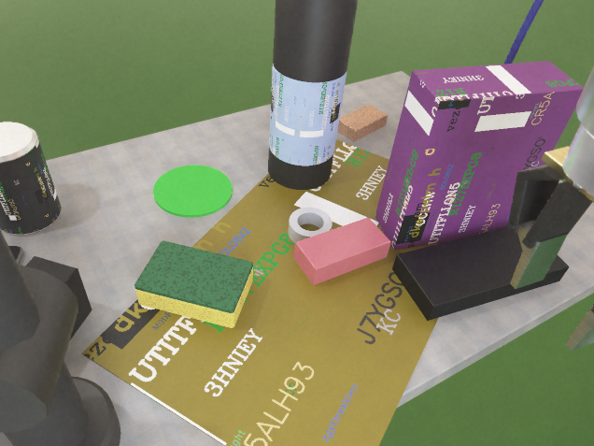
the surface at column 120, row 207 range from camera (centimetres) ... 63.3
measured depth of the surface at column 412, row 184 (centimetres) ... 54.6
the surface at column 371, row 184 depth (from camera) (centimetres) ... 70.1
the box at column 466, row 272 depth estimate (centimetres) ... 55.8
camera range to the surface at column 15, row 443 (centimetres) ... 35.3
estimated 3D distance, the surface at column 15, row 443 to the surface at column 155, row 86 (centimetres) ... 239.3
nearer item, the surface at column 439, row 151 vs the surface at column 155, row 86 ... surface at column 439, row 151
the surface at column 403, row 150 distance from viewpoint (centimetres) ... 55.7
